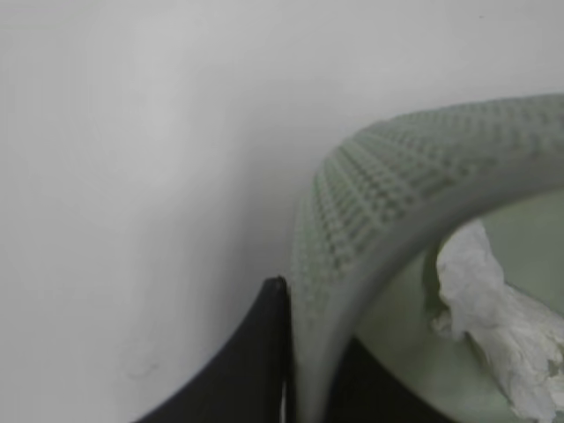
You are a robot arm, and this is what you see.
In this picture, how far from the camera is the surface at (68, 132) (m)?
0.204
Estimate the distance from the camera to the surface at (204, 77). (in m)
0.203
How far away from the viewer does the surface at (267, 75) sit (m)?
0.206
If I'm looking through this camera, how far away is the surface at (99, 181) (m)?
0.210
